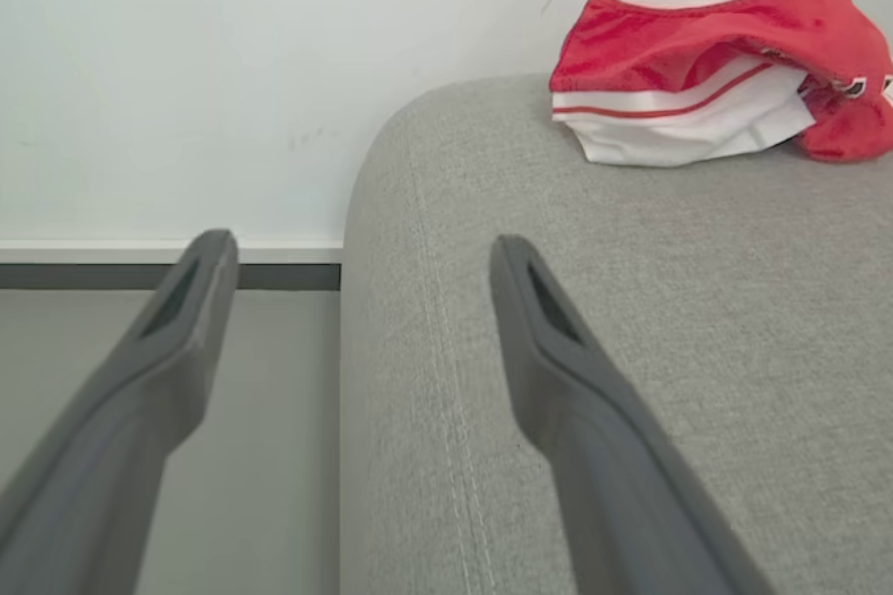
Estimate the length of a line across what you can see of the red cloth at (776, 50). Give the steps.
Physical span: about 15.4 cm
Edges: (586, 4), (891, 79)
Span in pixels = sqrt((891 - 586)^2 + (79 - 4)^2) = 314 px
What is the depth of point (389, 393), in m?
0.29
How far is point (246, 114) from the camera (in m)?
0.65
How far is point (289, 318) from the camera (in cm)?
75.1
